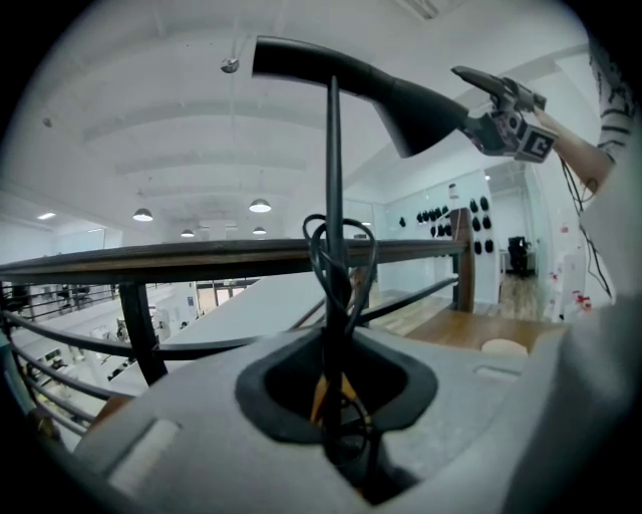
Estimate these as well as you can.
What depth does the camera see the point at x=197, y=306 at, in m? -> Approximately 5.767 m.
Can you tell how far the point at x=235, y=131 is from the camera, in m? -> Approximately 2.473 m.
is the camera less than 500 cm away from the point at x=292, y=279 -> Yes.
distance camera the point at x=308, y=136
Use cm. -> Approximately 307.3 cm.
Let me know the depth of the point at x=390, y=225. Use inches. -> Approximately 169.8 in.
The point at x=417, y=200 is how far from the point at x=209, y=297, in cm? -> Approximately 989.5 cm.
